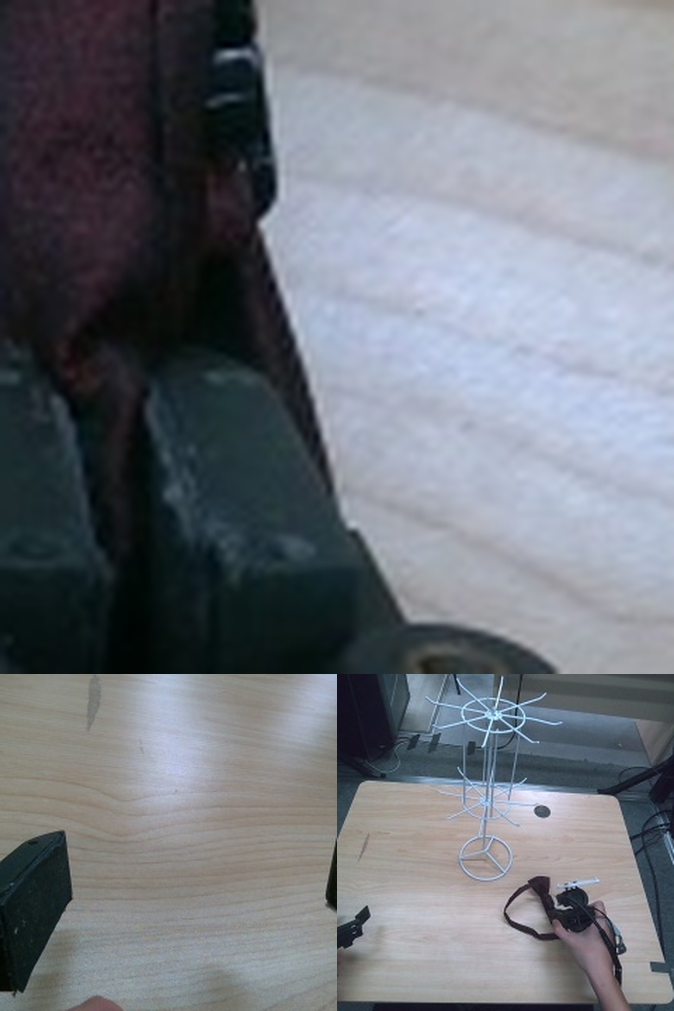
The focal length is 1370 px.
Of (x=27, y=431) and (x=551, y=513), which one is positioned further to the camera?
(x=551, y=513)

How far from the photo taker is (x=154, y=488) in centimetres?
8.7

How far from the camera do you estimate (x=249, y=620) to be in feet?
0.249

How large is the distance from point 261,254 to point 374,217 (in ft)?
0.058

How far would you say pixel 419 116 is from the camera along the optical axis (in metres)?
0.128

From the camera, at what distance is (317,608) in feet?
0.252

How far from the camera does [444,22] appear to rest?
0.426 feet

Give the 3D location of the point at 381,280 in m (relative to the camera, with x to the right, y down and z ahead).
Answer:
(0.003, -0.005, 0.125)

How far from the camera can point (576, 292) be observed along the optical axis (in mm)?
127

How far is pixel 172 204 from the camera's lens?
95 millimetres

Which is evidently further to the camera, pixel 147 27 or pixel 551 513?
pixel 551 513

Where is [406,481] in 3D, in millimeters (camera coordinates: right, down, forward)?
(5, 12, 123)

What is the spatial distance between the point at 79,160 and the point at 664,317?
0.057 m

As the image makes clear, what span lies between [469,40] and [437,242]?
0.061 ft

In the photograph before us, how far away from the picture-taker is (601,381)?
0.413 feet

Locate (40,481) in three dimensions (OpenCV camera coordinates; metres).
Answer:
(-0.018, 0.009, 0.082)

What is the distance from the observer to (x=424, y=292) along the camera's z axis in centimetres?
12.6

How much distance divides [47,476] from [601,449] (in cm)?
5.7

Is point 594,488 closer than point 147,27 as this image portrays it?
No

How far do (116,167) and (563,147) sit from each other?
5.0 centimetres
